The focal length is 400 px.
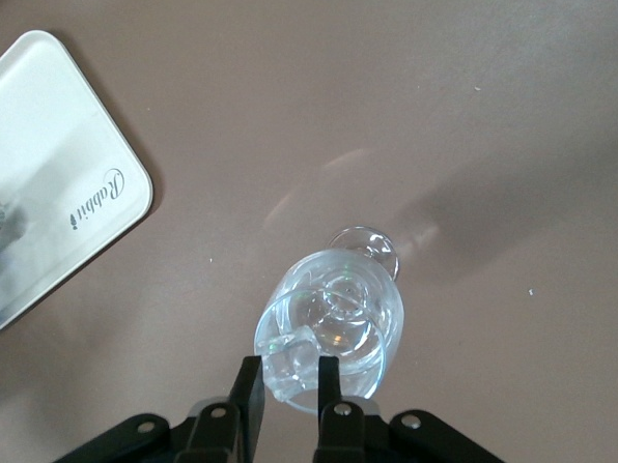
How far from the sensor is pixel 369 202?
0.369 metres

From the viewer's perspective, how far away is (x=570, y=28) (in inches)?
12.23

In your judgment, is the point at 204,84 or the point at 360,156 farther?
the point at 204,84

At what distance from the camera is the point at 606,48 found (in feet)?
1.007

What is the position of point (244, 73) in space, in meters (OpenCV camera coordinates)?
(-0.061, -0.150, 0.379)

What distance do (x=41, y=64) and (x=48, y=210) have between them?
154mm

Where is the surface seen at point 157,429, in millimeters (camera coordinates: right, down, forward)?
(-41, 54, 108)

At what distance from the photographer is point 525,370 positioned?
357 mm

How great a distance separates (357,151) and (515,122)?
135mm

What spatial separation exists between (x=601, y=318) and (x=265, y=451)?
1.157 ft

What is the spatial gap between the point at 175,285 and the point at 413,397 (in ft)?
0.879

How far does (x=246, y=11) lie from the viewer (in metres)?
0.370

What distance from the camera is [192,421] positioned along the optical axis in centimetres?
12.0

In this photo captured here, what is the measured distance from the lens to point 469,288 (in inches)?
14.11

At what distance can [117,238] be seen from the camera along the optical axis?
437 mm

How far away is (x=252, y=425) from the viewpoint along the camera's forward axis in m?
0.131

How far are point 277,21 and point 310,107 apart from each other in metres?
0.083

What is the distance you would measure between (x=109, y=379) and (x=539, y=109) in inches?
20.61

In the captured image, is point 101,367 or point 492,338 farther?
point 101,367

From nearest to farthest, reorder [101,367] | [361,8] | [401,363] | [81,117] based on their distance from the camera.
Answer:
[361,8]
[401,363]
[81,117]
[101,367]

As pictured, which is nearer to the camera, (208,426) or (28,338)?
(208,426)

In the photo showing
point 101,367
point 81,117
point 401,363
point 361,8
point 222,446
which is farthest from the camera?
point 101,367

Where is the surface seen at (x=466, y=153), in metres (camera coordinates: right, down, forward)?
(0.136, -0.067, 0.343)
